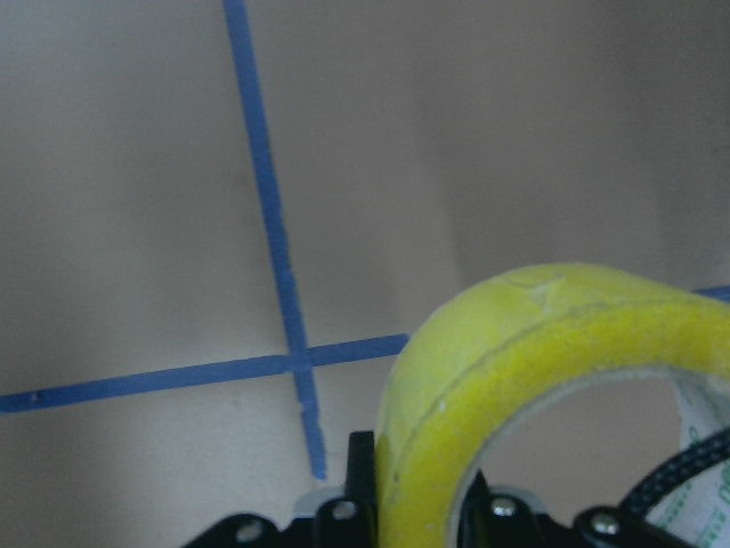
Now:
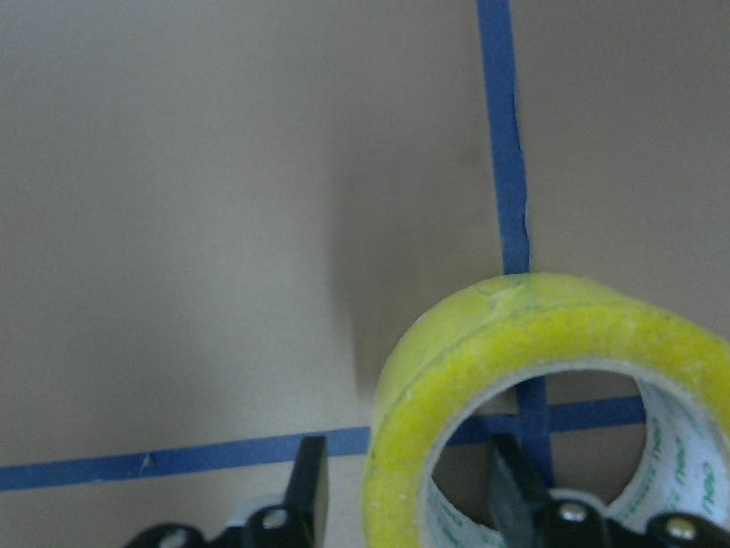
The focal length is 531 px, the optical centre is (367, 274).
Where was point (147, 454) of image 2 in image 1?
[35, 392]
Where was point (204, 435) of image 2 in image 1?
[74, 376]
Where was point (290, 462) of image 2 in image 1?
[135, 394]
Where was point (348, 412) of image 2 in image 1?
[173, 356]
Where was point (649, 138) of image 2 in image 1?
[361, 164]
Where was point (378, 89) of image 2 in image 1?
[179, 133]
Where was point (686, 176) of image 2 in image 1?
[387, 188]
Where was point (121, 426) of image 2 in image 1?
[15, 371]
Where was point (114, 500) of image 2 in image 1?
[12, 426]
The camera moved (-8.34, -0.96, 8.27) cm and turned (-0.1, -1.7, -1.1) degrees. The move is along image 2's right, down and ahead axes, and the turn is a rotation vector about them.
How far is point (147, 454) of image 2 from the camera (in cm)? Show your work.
Match in image 1: (35, 392)
Lens distortion: small
Corrected for the turn = (35, 392) rotated by (0.1, 1.7, 1.1) degrees = (55, 383)
Parallax in x = 55 - 147 = -92 px
Pixels from centre = 55 - 367 = -312 px
Depth = (focal length * move right - pixels from centre * move ahead) / parallax = (531 * (-8.34) - (-312) * 8.27) / (-92) = (-4428.54 - (-2580.24)) / (-92) = -1848.3 / (-92) = 20.1 cm
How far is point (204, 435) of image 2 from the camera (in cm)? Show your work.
Match in image 1: (74, 376)
Lens distortion: small
Corrected for the turn = (74, 376) rotated by (0.1, 1.7, 1.1) degrees = (92, 368)
Parallax in x = 92 - 204 = -112 px
Pixels from centre = 92 - 367 = -275 px
Depth = (focal length * move right - pixels from centre * move ahead) / parallax = (531 * (-8.34) - (-275) * 8.27) / (-112) = (-4428.54 - (-2274.25)) / (-112) = -2154.29 / (-112) = 19.2 cm
